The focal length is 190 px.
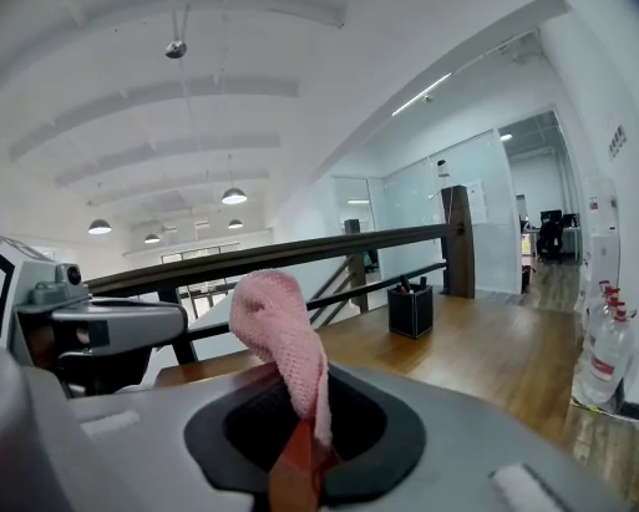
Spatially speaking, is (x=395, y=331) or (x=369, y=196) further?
(x=369, y=196)

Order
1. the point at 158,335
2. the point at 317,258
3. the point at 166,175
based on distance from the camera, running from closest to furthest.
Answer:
the point at 158,335
the point at 317,258
the point at 166,175

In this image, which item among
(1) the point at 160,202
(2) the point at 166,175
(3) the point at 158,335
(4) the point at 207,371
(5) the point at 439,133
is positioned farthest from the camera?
(1) the point at 160,202

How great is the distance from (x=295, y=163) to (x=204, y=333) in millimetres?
3640

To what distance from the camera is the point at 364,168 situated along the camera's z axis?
395.5 cm

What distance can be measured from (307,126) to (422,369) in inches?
136.98

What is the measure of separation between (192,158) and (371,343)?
5157 millimetres

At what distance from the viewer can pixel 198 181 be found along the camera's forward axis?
4.615m

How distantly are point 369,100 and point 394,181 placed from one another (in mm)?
2626

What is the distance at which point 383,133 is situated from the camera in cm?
378.0

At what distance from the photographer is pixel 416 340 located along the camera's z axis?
424 millimetres

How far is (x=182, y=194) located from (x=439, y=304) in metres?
6.260

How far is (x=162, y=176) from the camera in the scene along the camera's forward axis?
3801 millimetres

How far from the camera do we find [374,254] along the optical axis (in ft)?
14.610

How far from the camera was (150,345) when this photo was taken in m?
0.104

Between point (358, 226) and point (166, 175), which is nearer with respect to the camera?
point (358, 226)

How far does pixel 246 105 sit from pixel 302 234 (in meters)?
2.816

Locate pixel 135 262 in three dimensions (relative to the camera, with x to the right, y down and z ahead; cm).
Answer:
(-641.4, 12.3, 491.7)

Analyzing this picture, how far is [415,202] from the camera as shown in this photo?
355.9 cm

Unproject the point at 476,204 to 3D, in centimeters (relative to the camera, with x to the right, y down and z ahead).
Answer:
(250.6, -84.1, 252.2)

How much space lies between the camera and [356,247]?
772mm

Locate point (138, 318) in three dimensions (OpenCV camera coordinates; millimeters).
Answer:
(-132, 44, 100)
